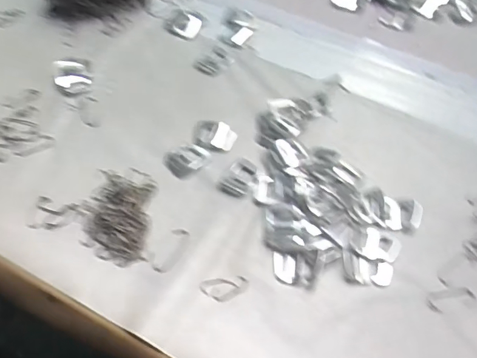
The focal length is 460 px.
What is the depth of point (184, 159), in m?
0.505
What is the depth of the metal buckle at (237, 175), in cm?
49.3
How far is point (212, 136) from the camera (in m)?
0.524
